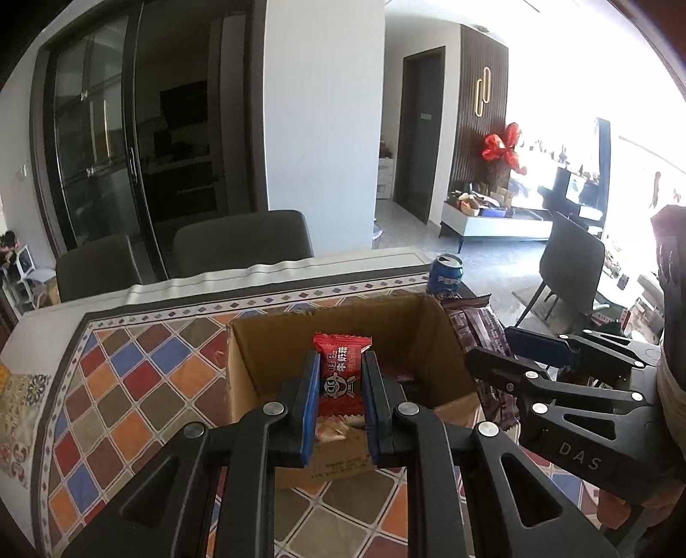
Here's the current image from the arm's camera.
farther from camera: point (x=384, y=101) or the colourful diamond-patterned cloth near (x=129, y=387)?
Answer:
Point (x=384, y=101).
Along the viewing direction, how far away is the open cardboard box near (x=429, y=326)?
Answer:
0.309 meters.
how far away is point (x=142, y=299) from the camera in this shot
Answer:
0.511 meters.
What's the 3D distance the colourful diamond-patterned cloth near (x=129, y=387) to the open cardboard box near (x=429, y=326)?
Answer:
0.485 meters.
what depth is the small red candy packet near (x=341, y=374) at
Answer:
0.111 meters.
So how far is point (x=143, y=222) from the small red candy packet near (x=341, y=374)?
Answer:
1.601 meters.
